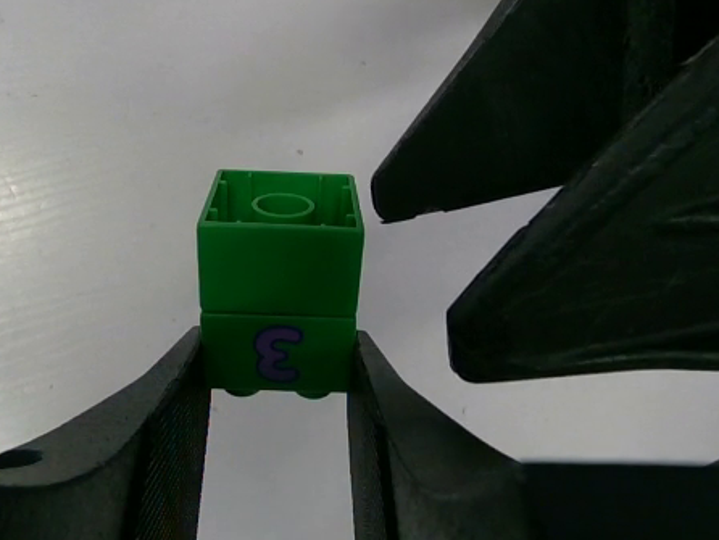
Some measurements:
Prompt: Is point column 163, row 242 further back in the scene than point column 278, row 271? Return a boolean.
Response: true

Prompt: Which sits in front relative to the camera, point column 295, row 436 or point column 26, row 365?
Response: Point column 26, row 365 is in front.

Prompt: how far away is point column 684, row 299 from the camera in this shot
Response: That's 3.7 in.

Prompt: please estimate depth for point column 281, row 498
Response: I'd estimate 13.0 in.

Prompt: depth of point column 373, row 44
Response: The depth is 13.9 in.

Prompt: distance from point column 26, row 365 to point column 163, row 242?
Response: About 3.4 in.

